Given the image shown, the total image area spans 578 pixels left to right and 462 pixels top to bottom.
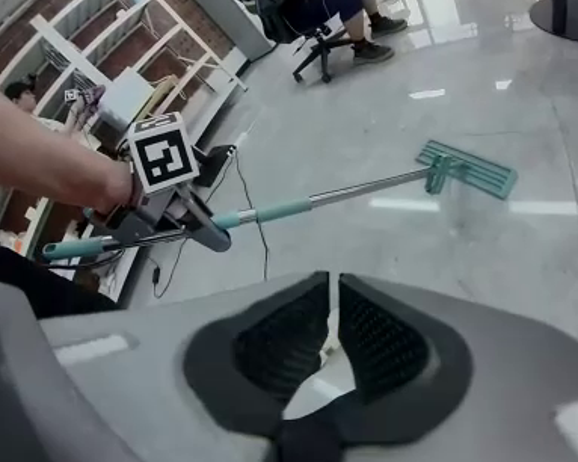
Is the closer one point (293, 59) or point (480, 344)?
point (480, 344)

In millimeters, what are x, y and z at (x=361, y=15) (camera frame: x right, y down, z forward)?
(339, -1084, 787)

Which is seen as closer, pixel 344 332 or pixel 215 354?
pixel 215 354

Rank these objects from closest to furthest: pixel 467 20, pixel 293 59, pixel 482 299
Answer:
pixel 482 299 → pixel 467 20 → pixel 293 59

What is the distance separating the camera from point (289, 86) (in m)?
1.512

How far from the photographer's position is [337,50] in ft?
4.364

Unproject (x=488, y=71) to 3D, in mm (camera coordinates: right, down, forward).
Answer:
(820, -616, 562)

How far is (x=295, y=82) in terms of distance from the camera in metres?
1.488

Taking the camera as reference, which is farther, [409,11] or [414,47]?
[409,11]

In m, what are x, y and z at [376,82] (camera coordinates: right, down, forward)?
(0.449, -0.768, 0.960)

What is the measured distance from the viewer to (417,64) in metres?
0.819

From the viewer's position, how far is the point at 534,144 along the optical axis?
42.6cm

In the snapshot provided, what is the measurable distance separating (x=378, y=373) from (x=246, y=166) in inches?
56.44

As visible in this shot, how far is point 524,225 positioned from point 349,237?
55.5cm

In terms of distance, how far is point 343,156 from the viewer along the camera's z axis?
943 millimetres

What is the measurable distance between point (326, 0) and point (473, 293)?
4.303 ft

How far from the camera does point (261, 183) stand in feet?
4.092

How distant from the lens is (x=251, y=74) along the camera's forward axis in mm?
2190

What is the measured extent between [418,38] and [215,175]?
5.208 ft

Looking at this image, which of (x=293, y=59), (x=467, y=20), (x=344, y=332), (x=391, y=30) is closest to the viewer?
(x=344, y=332)

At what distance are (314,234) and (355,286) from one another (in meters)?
0.818

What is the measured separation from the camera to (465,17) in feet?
2.203

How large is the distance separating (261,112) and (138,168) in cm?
160.7
